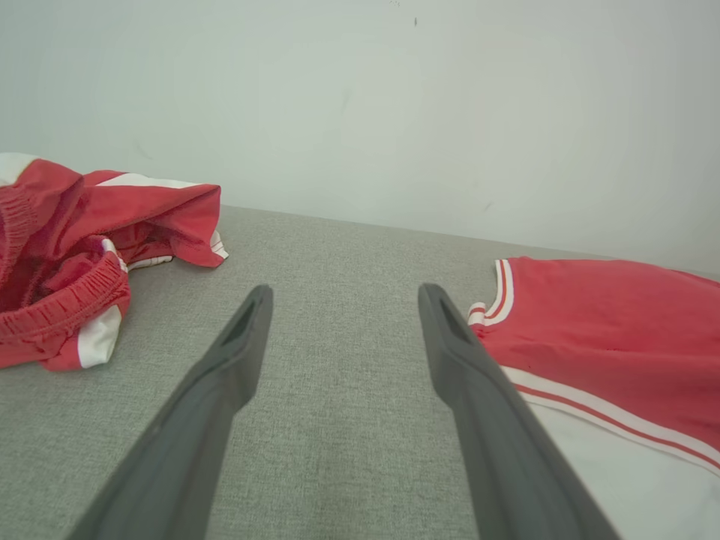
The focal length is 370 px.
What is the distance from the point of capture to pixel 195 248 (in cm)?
29.1

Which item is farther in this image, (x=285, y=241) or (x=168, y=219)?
(x=285, y=241)

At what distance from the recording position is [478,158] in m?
0.59

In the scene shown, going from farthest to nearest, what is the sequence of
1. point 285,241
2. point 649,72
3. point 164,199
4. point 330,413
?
point 649,72 → point 285,241 → point 164,199 → point 330,413

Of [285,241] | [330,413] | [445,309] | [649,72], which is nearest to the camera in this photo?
[445,309]

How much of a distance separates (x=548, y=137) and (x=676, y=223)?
30.9 centimetres

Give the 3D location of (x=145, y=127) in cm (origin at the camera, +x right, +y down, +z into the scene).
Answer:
(-33.2, -22.2, 54.8)

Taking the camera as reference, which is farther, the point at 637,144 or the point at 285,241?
the point at 637,144

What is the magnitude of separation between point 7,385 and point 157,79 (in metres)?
0.49

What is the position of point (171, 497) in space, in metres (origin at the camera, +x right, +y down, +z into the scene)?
(-0.030, 0.037, 0.054)

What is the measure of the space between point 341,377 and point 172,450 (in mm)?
171

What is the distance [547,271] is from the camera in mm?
351

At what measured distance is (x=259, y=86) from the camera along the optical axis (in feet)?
1.75

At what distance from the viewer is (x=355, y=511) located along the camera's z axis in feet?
0.54

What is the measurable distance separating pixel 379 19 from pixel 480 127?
21.3cm

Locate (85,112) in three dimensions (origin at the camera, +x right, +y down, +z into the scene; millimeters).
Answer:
(-422, -245, 534)

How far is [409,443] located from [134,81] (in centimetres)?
61.3

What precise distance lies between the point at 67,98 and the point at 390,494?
68.9cm

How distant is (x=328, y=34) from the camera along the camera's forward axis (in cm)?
50.8

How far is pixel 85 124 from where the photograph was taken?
54.2cm

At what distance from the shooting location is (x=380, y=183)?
0.60 meters

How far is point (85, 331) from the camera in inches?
7.69

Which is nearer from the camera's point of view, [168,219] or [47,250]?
[47,250]
